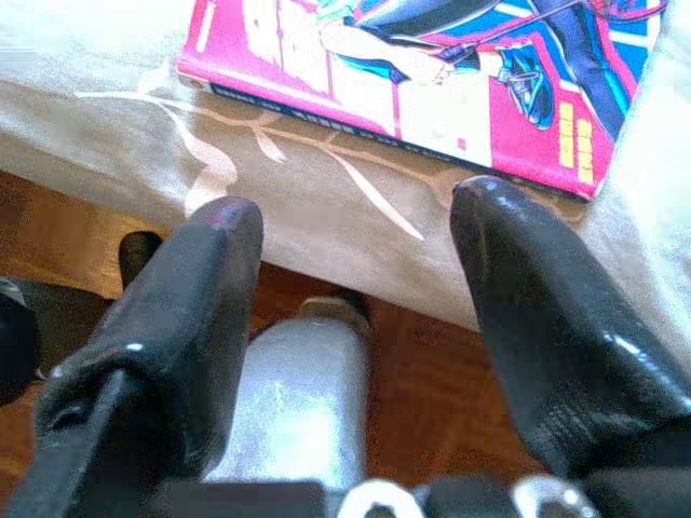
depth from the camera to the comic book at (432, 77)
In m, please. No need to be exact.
0.20 m
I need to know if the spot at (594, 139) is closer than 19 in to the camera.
yes
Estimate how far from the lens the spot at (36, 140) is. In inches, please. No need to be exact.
10 in
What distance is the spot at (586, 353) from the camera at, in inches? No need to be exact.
2 in
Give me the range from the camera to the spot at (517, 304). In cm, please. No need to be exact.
7 cm
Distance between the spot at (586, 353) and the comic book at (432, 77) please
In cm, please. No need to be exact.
18 cm
